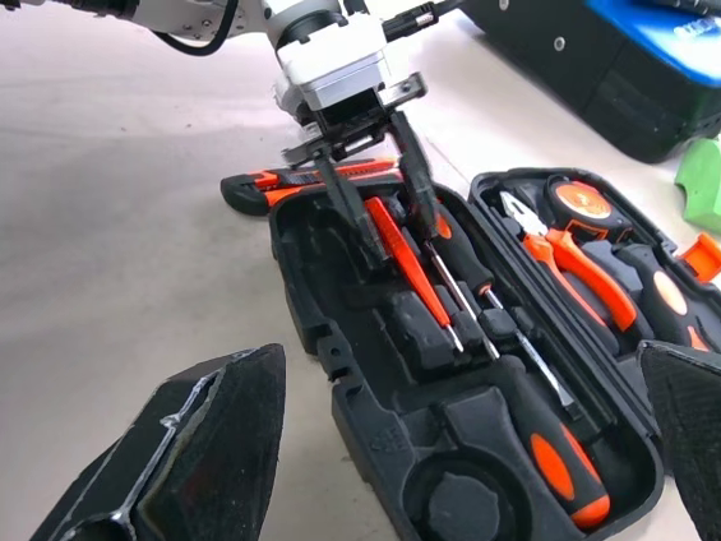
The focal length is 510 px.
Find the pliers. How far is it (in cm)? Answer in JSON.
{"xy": [554, 248], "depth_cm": 34.8}
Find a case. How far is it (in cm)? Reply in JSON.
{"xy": [426, 415], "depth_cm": 24.8}
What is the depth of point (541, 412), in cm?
25.5
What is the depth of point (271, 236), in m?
0.285
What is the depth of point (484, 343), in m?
0.280
